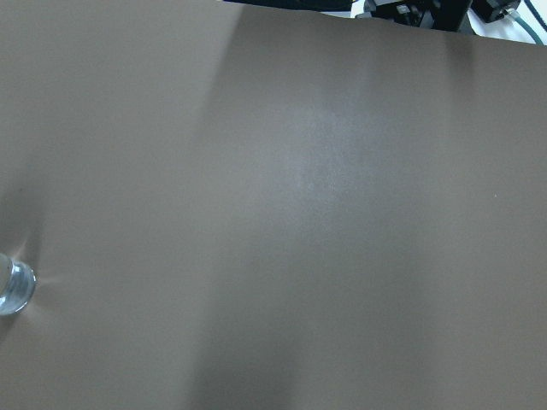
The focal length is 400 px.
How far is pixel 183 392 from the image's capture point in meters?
0.392

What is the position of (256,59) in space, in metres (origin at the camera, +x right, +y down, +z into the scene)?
(-0.024, -0.197, 0.539)

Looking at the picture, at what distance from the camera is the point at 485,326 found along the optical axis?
15.84 inches

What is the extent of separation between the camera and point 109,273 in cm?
44.0

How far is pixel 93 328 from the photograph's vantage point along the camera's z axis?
41.9cm

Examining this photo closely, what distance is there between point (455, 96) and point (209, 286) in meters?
0.385

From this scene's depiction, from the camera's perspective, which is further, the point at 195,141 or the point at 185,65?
the point at 185,65

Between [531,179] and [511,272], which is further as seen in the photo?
[531,179]

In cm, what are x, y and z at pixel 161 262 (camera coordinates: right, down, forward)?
(-12.6, 6.6, 44.2)

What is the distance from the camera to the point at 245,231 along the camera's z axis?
450mm

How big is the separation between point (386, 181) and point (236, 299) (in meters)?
0.220

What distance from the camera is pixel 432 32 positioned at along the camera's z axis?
54.2 centimetres

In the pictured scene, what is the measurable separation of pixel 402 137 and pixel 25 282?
1.508ft

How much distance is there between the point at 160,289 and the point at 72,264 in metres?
0.108

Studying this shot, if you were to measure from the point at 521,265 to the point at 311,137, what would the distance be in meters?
0.274

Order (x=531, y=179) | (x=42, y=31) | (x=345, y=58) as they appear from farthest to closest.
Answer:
(x=42, y=31) → (x=345, y=58) → (x=531, y=179)

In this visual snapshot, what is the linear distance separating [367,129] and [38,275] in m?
0.420

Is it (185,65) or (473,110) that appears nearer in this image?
(473,110)

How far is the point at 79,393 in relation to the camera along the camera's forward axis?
1.299ft

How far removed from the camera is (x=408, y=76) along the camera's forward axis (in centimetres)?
51.8

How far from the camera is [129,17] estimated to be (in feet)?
1.894

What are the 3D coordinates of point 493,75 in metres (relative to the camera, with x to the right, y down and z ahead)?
(0.285, -0.167, 0.512)

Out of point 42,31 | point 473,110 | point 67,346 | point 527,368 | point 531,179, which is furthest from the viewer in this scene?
point 42,31
